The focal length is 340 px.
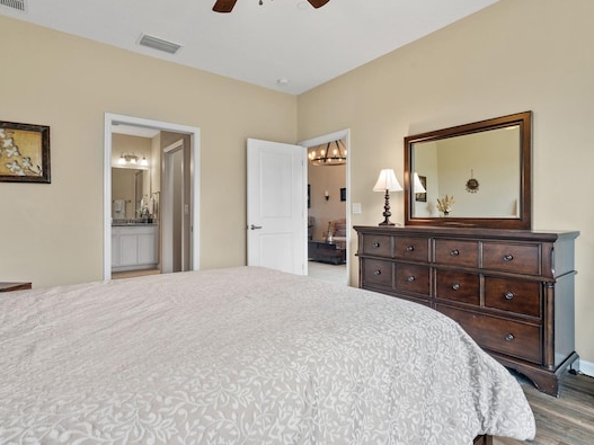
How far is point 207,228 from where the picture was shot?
400 centimetres

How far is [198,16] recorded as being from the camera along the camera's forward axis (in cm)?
291

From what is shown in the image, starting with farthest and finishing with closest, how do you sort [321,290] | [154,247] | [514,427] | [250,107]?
[154,247] → [250,107] → [321,290] → [514,427]

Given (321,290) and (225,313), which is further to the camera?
(321,290)

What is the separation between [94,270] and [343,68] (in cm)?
346

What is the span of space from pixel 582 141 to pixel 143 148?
7022 millimetres

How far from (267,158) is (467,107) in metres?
2.34

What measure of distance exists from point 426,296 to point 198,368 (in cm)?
228

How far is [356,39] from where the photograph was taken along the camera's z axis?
330 cm

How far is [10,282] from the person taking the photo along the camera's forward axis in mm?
2848

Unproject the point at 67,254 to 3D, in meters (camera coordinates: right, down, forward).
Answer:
(-2.17, 0.30, 3.13)

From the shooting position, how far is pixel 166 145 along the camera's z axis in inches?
227

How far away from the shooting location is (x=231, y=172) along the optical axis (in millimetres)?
4190

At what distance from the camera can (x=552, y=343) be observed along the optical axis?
6.74 ft

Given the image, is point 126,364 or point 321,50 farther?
point 321,50

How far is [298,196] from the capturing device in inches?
183

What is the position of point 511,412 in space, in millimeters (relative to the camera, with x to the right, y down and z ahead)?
(789, 704, 1240)

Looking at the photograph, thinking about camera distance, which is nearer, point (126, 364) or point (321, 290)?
point (126, 364)

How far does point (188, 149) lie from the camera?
4538 mm

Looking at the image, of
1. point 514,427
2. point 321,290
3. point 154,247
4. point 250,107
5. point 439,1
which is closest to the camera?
point 514,427

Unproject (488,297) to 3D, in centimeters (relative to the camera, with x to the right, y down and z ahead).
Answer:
(132, 52, 232)

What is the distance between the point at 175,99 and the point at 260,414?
148 inches

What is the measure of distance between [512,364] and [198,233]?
3.18 metres
